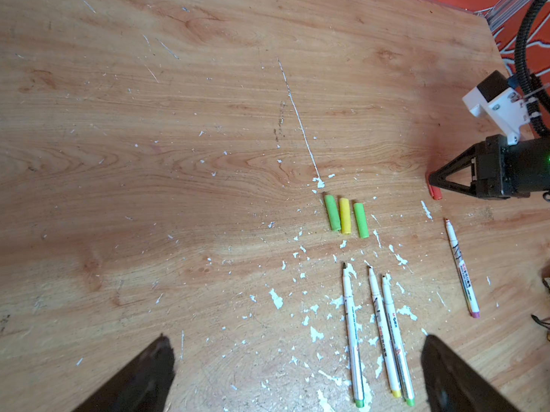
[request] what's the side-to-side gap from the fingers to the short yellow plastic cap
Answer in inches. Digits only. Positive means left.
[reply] -2.6
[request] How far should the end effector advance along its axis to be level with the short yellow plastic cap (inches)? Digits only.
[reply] 8.4
